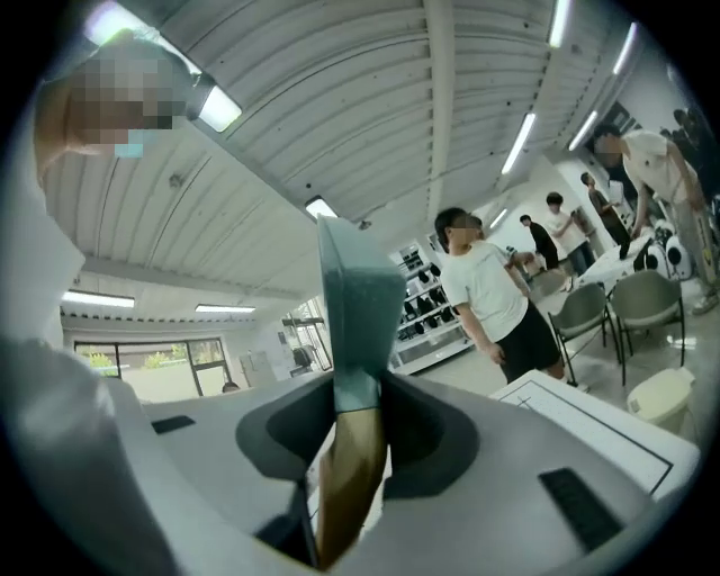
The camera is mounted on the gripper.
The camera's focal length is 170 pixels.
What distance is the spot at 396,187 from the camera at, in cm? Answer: 240.4 centimetres.
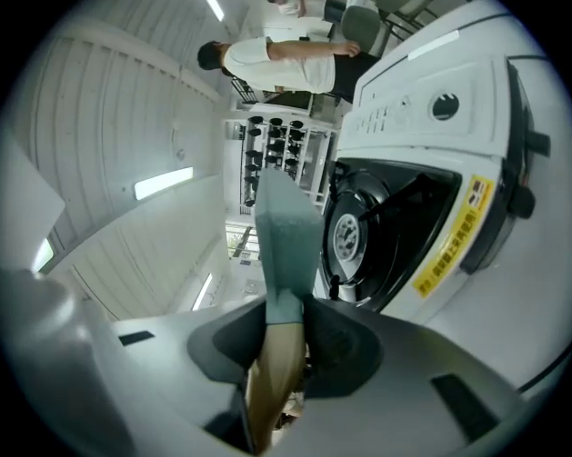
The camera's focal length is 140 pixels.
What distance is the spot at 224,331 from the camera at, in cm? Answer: 6.4 centimetres.
